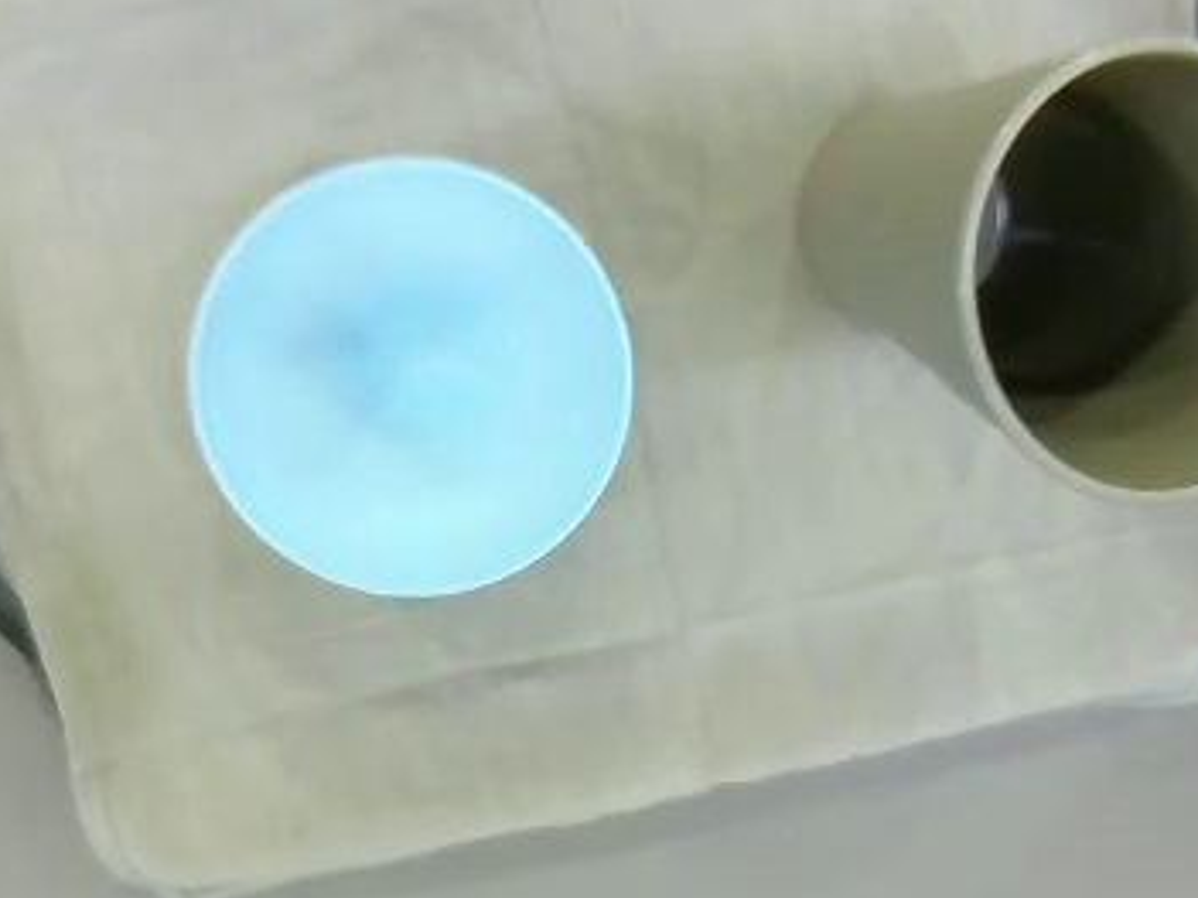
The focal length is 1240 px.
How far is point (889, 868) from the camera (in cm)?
44.6
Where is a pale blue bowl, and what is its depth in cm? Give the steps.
Position in the image: (407, 336)
Edge pixels: (189, 377), (629, 377)
Apparent size = 629 - 189 = 440 px
True size ≈ 11.4 cm
Distance = focal length * true size / apparent size = 1240 * 11.4 / 440 = 32.1 cm
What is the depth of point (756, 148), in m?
0.342
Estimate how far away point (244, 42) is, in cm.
31.3
